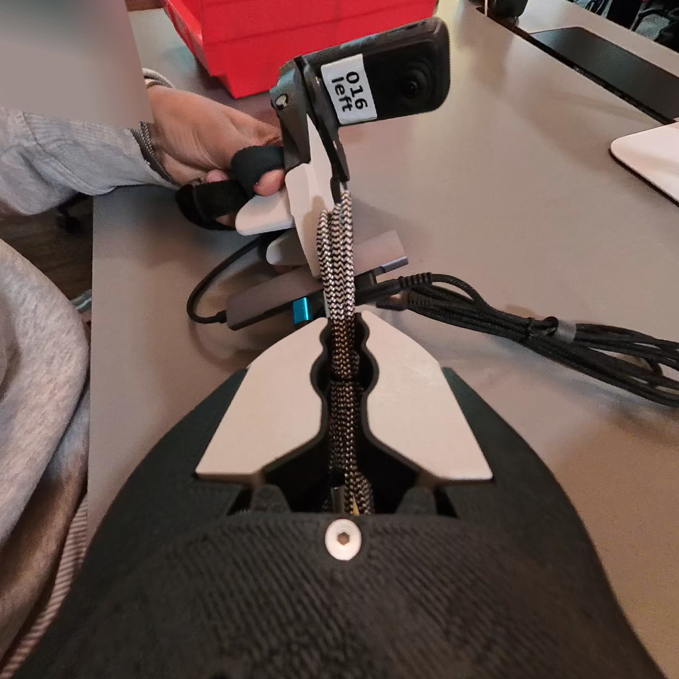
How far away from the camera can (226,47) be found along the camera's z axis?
0.961ft

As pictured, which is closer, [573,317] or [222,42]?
[573,317]

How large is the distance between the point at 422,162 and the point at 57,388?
34.3 cm

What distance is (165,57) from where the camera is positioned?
1.284 ft

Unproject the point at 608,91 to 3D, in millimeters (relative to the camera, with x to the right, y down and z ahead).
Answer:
(329, -302, 351)

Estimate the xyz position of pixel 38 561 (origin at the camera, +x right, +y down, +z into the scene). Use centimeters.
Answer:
(-16.8, 12.5, 17.2)

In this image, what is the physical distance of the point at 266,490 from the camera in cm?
6.1

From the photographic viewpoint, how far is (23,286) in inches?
7.40

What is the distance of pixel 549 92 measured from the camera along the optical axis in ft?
1.154

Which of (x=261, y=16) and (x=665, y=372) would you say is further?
(x=261, y=16)

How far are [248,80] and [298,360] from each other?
1.256 feet

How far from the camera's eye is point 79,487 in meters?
0.199

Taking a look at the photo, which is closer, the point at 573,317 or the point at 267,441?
the point at 267,441

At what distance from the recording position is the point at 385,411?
81 mm

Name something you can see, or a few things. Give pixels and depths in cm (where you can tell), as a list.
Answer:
- blue plug (303,311): 14.4 cm
- looped black-and-white braided cable (335,256)
- bundled black braided cable (527,332)
- grey table (489,172): 28.0 cm
- dark panel (603,64): 38.7 cm
- hub (259,298): 15.7 cm

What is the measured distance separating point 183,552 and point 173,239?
0.245 meters

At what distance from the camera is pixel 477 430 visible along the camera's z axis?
75 millimetres

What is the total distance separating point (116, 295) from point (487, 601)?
25.6cm
